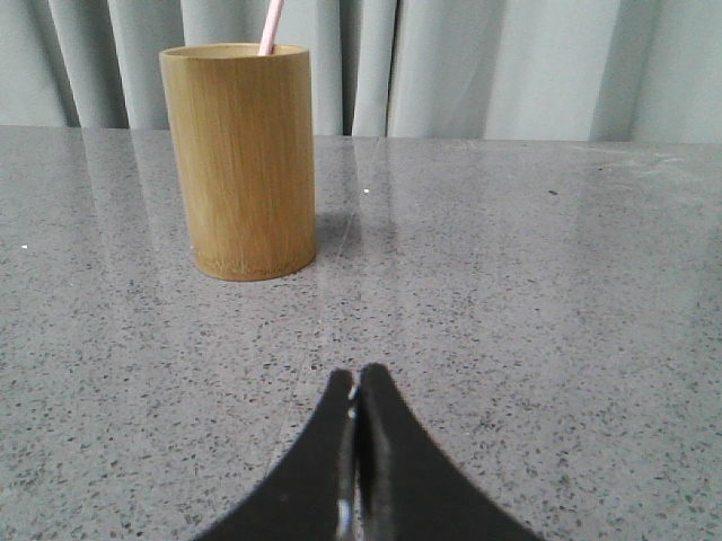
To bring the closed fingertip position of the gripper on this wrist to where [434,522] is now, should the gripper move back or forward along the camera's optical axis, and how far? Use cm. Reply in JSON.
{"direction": "back", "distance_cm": 5.4}

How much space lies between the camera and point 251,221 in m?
0.316

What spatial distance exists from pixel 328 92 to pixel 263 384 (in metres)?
0.482

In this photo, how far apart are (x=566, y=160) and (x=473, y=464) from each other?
0.440m

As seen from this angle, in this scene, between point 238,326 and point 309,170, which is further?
point 309,170

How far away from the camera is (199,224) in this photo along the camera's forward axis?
326 mm

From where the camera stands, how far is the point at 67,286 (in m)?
0.331

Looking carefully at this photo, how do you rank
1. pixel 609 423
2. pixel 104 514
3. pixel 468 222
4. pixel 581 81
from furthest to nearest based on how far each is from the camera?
1. pixel 581 81
2. pixel 468 222
3. pixel 609 423
4. pixel 104 514

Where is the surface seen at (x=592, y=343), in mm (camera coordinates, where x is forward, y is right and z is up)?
(276, 116, -43)

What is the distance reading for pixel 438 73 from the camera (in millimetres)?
642

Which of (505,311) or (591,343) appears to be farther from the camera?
(505,311)

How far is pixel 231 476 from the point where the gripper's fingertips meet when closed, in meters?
0.109

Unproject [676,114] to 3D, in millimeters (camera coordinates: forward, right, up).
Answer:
(653, 372, 167)

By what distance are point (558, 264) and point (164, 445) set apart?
257mm

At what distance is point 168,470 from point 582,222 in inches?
13.30

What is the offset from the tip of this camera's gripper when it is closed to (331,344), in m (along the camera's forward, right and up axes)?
(0.160, -0.016, -0.011)

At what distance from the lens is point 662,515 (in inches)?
7.32

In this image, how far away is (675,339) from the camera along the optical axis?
0.279 m

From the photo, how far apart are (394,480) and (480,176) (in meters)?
0.478

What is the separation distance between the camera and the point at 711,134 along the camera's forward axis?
2.121 ft

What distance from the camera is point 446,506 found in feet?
0.218

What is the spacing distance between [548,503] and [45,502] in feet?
0.566

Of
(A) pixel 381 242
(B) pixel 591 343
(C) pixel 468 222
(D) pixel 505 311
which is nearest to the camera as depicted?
(B) pixel 591 343

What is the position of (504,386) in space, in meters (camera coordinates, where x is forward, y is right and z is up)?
(0.247, 0.065, -0.057)

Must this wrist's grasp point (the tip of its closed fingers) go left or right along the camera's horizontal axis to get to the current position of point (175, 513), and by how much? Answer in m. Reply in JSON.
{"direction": "left", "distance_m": 0.064}

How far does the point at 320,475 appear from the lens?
2.90 inches

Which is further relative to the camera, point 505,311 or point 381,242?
point 381,242
